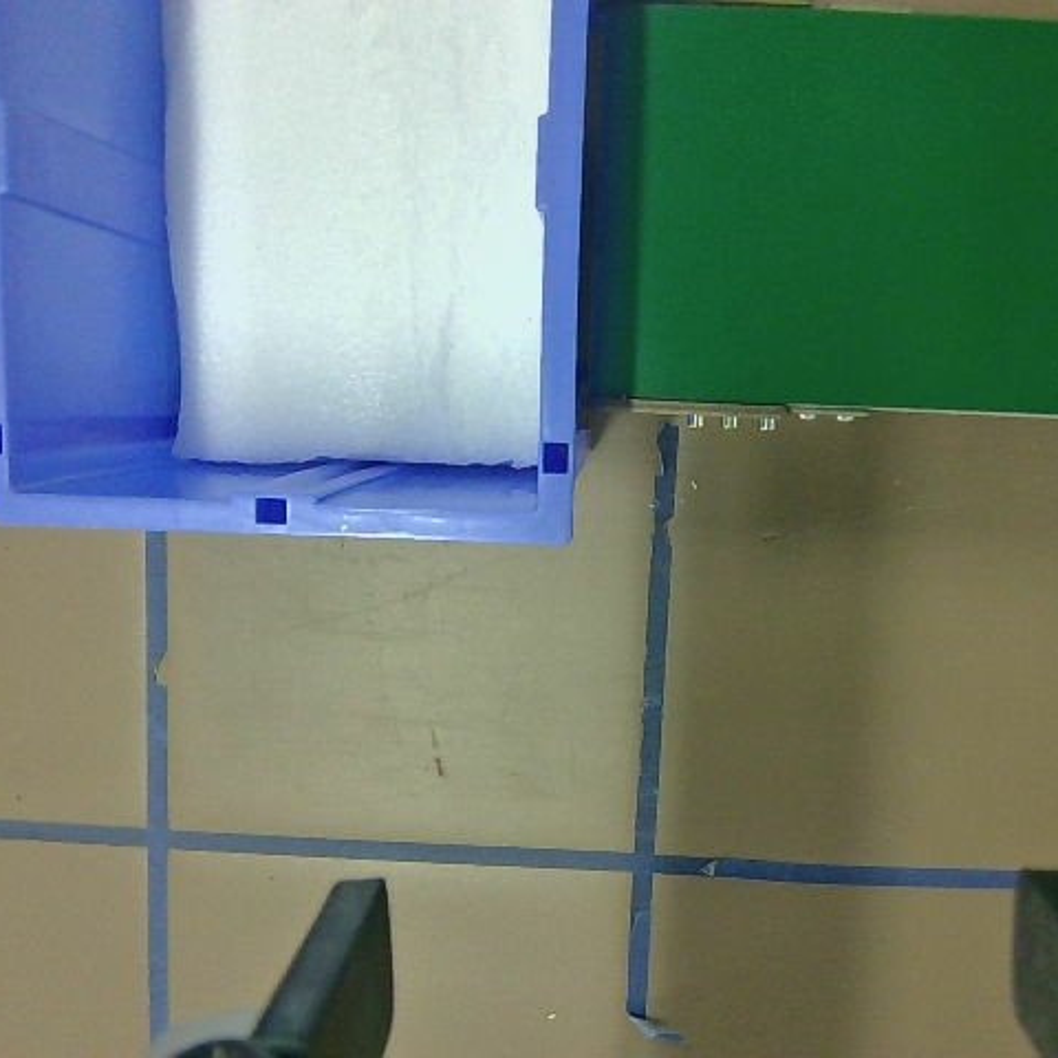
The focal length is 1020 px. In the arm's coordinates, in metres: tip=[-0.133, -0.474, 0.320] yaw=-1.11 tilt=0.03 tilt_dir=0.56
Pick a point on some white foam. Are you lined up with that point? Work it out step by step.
White foam: at (355, 232)
Where the gripper would land: (648, 596)
Offset right in the picture ≈ -0.121 m
Offset up in the picture ≈ 0.163 m
Picture right, in the arm's axes = (cos(yaw), sin(yaw)) = (cos(-1.11), sin(-1.11)) = (0.445, -0.896)
Picture up, in the arm's axes = (-sin(yaw), cos(yaw)) = (0.896, 0.445)
Move = offset right · picture right + offset up · picture up = -0.121 · (0.445, -0.896) + 0.163 · (0.896, 0.445) = (0.092, 0.181) m
Goal = tip + move = (-0.133, -0.474) + (0.092, 0.181) = (-0.041, -0.293) m
Length of the move = √(0.092² + 0.181²) = 0.203 m
Lined up (within 0.02 m)? 0.203 ≥ 0.02, so no
